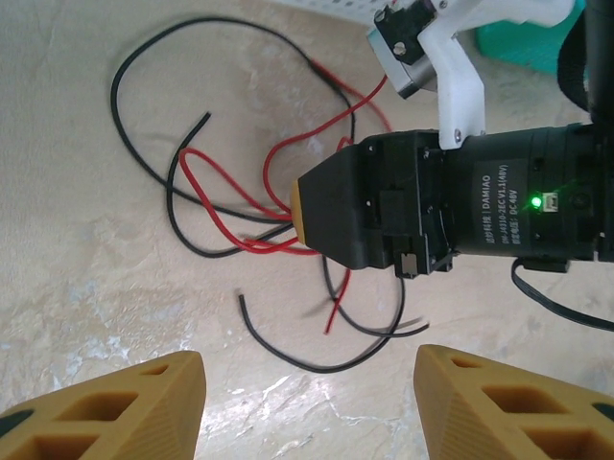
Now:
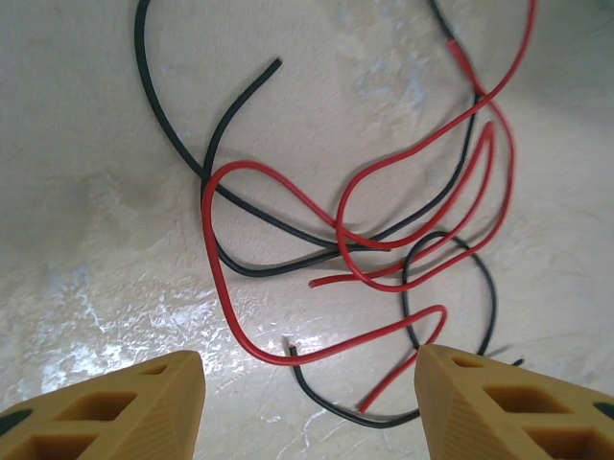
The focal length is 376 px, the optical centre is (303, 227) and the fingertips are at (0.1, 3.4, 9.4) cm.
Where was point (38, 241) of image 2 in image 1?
[62, 265]
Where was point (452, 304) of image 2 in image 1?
[370, 295]
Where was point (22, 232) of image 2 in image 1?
[51, 260]
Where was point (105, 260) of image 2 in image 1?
[106, 275]
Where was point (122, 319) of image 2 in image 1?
[120, 317]
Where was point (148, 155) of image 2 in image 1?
[132, 204]
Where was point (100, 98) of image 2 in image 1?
[99, 171]
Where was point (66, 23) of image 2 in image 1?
[76, 128]
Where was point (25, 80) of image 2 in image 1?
[52, 165]
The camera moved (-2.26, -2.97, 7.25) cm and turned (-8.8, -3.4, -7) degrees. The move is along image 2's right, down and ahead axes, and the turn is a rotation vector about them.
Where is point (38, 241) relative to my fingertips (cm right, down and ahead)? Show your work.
Same point in image 1: (62, 265)
Lens distortion: small
Without the rotation = (62, 265) rotated by (8.8, 3.4, 7) degrees = (93, 180)
Parallax in y = 180 - 241 = -61 px
Pixels from centre = 180 - 227 = -47 px
Depth = (focal length × move down - pixels from centre × move ahead) / parallax = (376 × (-2.97) - (-47) × 7.25) / (-61) = (-1116.72 - (-340.75)) / (-61) = -775.97 / (-61) = 12.7 cm
Right of the camera = (x - centre x) × depth / focal length = (38 - 303) × 12.7 / 376 = -9.0 cm
Down from the camera = (y - centre y) × depth / focal length = (241 - 227) × 12.7 / 376 = 0.5 cm
From the fingertips = (right, down, depth) - fingertips = (-9.0, 0.5, 12.7) - (0.1, 3.4, 9.4) = (-9.1, -2.9, 3.3) cm
Would the fingertips close on that exact spot? no
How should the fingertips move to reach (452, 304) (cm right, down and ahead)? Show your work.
Same point in image 1: (370, 295)
Lens distortion: small
Without the rotation = (370, 295) rotated by (8.8, 3.4, 7) degrees = (387, 246)
Parallax in x = 387 - 452 = -65 px
Pixels from centre = 387 - 303 = 84 px
Depth = (focal length × move right - pixels from centre × move ahead) / parallax = (376 × (-2.26) - 84 × 7.25) / (-65) = (-849.76 - 609) / (-65) = -1458.76 / (-65) = 22.4 cm
Right of the camera = (x - centre x) × depth / focal length = (452 - 303) × 22.4 / 376 = 8.9 cm
Down from the camera = (y - centre y) × depth / focal length = (304 - 227) × 22.4 / 376 = 4.6 cm
From the fingertips = (right, down, depth) - fingertips = (8.9, 4.6, 22.4) - (0.1, 3.4, 9.4) = (8.8, 1.2, 13.0) cm
Would the fingertips close on that exact spot? no
